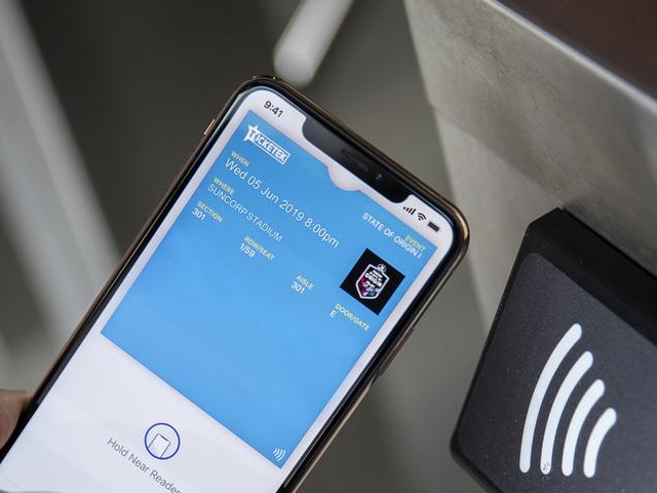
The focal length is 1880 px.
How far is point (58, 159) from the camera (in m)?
0.605
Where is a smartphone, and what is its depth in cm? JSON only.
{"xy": [238, 314], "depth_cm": 45.0}
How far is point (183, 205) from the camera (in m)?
0.454
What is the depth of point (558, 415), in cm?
34.2
